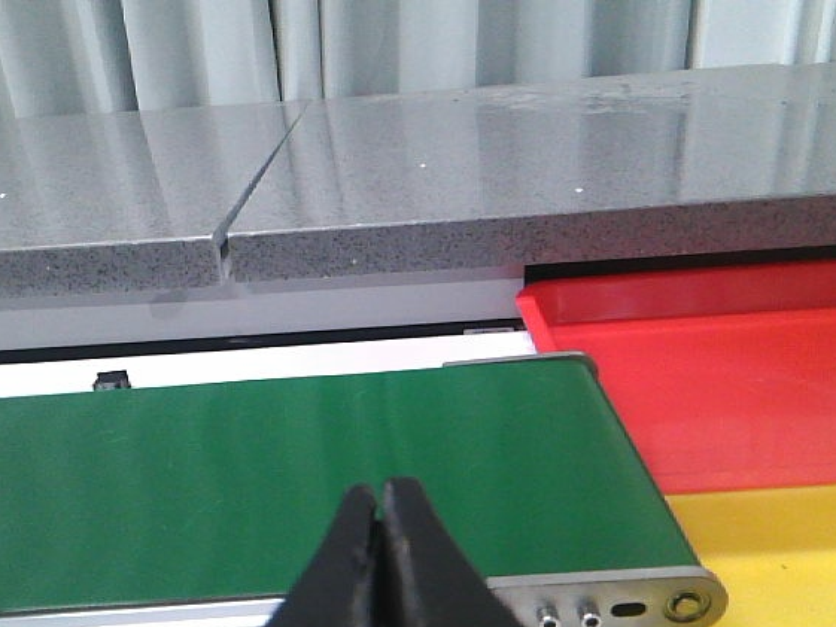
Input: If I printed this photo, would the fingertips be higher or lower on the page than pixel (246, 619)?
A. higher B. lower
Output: A
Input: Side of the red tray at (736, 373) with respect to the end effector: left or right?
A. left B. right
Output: B
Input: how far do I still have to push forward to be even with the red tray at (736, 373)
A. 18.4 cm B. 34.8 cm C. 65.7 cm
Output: B
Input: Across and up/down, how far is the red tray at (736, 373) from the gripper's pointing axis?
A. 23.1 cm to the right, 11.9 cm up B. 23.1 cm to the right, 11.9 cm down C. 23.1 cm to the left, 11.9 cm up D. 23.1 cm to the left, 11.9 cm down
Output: B
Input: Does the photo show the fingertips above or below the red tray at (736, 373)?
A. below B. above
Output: A
